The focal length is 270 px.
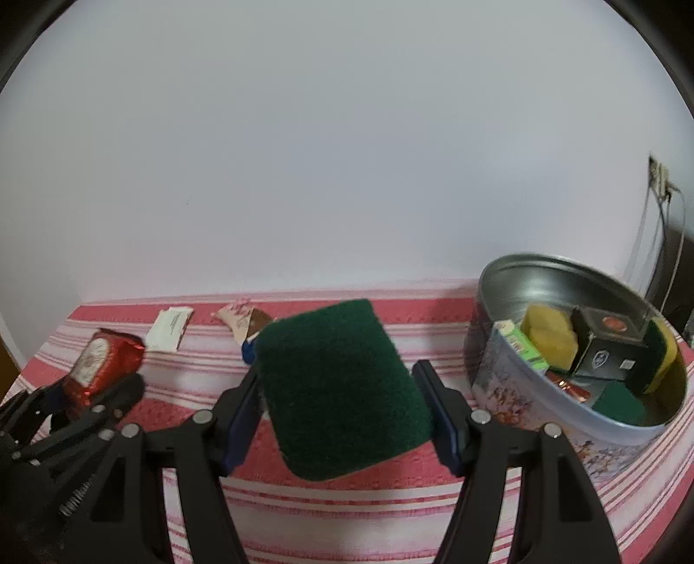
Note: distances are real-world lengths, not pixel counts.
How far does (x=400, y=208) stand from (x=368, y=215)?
0.127 feet

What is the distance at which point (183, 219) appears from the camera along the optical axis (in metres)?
0.307

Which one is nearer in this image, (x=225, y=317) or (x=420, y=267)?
(x=225, y=317)

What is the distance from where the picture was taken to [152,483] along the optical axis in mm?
49

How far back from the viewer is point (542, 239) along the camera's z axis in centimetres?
30.9

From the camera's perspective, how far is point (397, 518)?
11.1 cm

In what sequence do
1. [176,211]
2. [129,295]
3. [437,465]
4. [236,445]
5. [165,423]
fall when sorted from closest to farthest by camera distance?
[236,445]
[437,465]
[165,423]
[176,211]
[129,295]

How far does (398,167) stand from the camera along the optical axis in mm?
275

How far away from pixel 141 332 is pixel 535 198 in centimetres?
56.6

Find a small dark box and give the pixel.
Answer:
(607, 352)

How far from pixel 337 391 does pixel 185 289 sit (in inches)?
14.19

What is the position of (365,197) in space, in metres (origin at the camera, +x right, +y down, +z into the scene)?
(0.033, -0.114, 0.295)

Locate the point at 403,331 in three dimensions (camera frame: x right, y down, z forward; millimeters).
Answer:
(67, 37, 266)

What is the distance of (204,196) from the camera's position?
293 mm

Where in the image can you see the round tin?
[521, 391]

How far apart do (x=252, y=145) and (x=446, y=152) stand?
0.736 feet

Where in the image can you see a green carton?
(518, 345)

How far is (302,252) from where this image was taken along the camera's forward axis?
1.088ft

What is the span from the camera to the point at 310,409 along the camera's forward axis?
0.086 m

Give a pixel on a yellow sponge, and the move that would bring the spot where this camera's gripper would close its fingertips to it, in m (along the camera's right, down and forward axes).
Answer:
(549, 343), offset (0.184, 0.005, 0.047)

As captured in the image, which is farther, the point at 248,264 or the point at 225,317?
the point at 248,264
